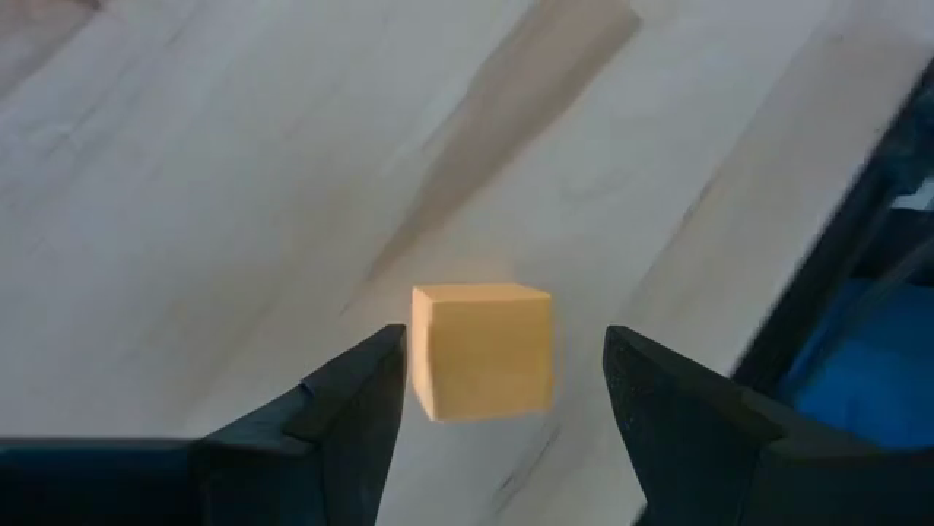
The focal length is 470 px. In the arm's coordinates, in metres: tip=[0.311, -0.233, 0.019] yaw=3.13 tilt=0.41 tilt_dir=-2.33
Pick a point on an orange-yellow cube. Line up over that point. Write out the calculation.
Orange-yellow cube: pixel (482, 351)
Spot straight below the gripper: (513, 349)
Error right in the image ≈ -0.008 m
Error up in the image ≈ 0.000 m
Image right, in the arm's axes = (cos(yaw), sin(yaw)) = (cos(3.13), sin(3.13)) = (-1.000, 0.012)
Image up, in the arm's axes = (-sin(yaw), cos(yaw)) = (-0.012, -1.000)
Move = error right · image right + error up · image up = -0.008 · (-1.000, 0.012) + 0.000 · (-0.012, -1.000) = (0.008, 0.000) m
Target = tip + move = (0.311, -0.233) + (0.008, 0.000) = (0.319, -0.233) m
Distance to move = √(0.008² + 0.000²) = 0.008 m
Lined up before moving (within 0.02 m)? 0.008 < 0.02, so yes
